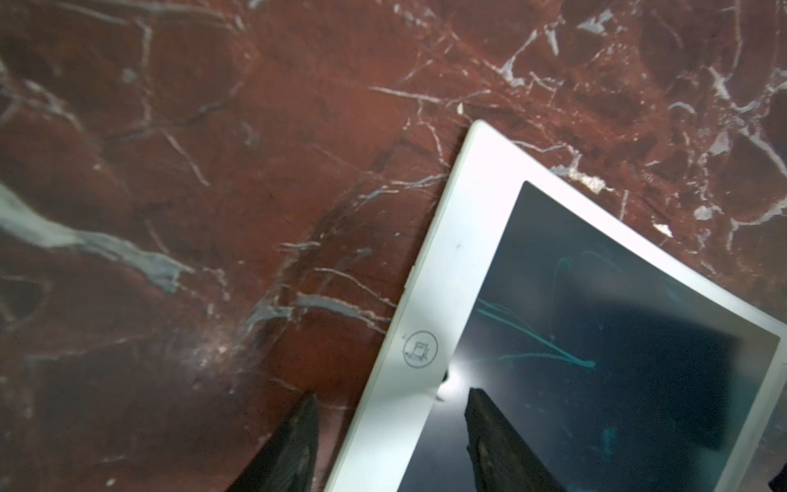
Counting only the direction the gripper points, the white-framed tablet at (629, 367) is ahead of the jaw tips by 33 millimetres.
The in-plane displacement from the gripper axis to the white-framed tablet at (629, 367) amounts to 116 millimetres to the right and 24 millimetres down.
